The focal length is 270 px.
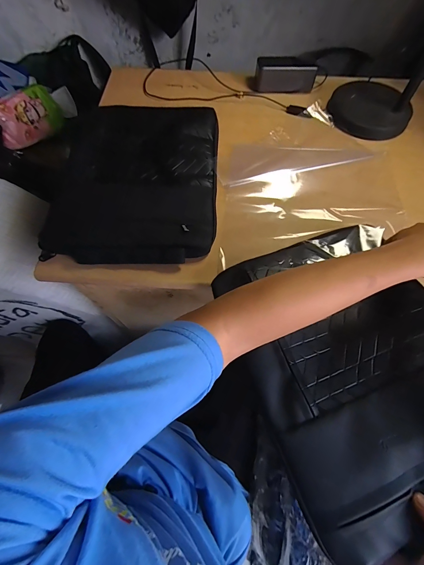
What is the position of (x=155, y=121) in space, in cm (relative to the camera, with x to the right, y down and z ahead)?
(-10.6, -30.1, 50.1)

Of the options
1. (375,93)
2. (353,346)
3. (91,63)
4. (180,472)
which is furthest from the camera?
(91,63)

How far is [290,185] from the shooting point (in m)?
0.490

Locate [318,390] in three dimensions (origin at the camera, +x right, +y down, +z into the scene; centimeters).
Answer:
(12.9, 13.0, 32.4)

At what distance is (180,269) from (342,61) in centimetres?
119.9

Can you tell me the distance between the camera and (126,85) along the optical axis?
2.038ft

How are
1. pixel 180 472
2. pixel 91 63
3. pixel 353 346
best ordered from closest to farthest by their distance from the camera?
pixel 353 346 < pixel 180 472 < pixel 91 63

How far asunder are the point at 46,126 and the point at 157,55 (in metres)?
0.507

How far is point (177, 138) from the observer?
50.4cm

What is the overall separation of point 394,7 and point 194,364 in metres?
1.467

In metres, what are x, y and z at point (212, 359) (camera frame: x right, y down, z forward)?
(0.000, 0.064, 0.222)

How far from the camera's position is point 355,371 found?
33.2cm

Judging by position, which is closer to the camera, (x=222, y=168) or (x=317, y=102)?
(x=222, y=168)

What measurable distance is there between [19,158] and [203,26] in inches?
32.86

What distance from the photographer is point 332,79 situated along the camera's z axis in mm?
622

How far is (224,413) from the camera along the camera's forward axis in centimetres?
49.8

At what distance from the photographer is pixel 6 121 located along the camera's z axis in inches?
35.78

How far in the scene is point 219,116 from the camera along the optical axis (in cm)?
57.0

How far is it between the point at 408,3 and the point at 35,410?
5.110ft

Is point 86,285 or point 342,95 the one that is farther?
point 342,95

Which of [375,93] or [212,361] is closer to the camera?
[212,361]

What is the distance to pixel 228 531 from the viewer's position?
36.9 cm

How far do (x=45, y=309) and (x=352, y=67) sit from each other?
1418 mm
